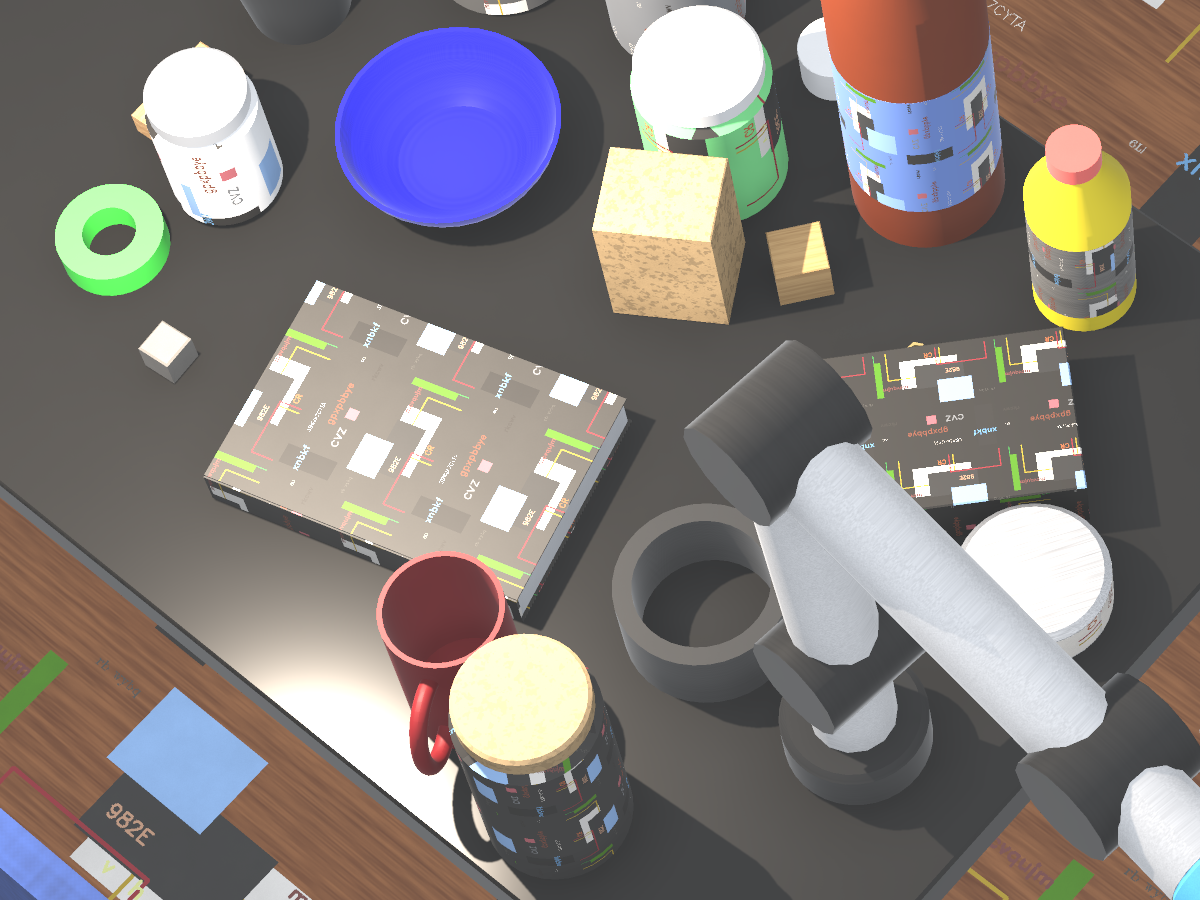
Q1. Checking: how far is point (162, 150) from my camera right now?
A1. Roughly 2.68 metres.

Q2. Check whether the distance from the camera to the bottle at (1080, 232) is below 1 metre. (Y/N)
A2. N

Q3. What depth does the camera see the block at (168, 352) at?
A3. Its depth is about 2.69 metres.

